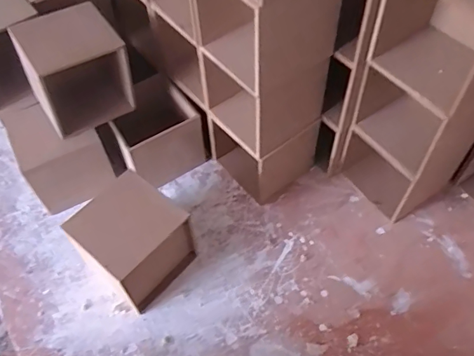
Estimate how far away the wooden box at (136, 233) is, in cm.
57.0
